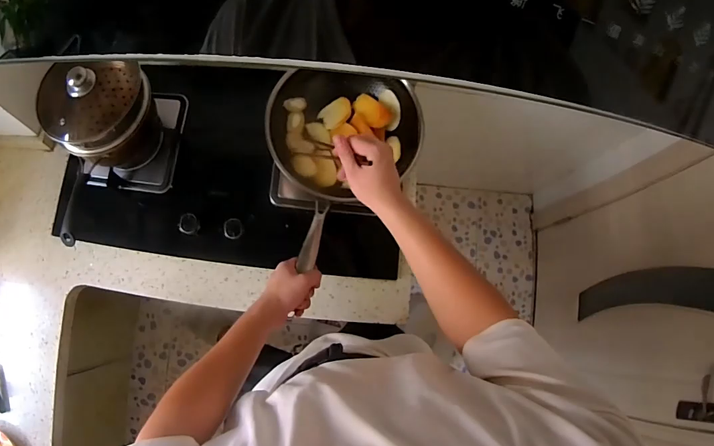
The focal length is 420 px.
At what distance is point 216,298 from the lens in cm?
78.8

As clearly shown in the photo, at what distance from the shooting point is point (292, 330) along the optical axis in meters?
1.566

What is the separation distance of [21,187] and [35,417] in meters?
0.569

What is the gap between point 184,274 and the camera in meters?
0.782

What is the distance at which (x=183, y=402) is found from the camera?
438 millimetres

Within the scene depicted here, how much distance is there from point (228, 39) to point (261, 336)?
40.8 cm

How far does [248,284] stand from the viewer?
802 mm

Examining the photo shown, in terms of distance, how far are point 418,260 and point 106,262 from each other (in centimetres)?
63.3

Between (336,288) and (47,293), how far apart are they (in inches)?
25.34

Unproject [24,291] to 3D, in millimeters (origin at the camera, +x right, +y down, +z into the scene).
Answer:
(-740, 185, 713)

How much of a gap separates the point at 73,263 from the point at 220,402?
0.529m

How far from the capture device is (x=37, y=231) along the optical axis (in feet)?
2.423

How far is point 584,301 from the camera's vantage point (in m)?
1.470

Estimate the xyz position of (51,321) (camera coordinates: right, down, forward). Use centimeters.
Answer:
(-65.1, 24.4, 71.2)

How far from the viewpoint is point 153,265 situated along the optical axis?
0.771 metres

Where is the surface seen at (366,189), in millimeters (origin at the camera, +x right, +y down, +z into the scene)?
(14, -47, 597)

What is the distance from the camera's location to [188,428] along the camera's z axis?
16.21 inches
